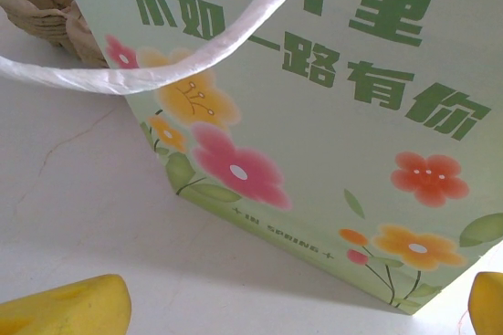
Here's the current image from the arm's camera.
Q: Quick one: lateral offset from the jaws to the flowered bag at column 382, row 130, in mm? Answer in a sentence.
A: Measured sideways from the fingers, the position of the flowered bag at column 382, row 130 is 29 millimetres right.
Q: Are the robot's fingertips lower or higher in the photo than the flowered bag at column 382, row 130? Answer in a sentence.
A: The robot's fingertips are lower in the photo.
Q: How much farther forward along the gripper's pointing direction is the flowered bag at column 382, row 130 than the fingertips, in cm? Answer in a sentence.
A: Along where the gripper points, the separation between its tips and the flowered bag at column 382, row 130 is 4.6 centimetres.
